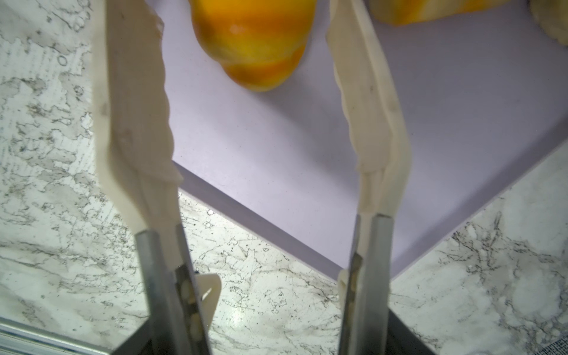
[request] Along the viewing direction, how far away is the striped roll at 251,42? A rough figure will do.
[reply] Its depth is about 9 centimetres.
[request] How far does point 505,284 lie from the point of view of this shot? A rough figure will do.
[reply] Depth: 23 centimetres.
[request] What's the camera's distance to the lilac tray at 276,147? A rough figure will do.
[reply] That's 14 centimetres.
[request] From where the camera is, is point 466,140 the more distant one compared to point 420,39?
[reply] Yes.
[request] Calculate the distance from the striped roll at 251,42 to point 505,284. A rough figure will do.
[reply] The distance is about 36 centimetres.
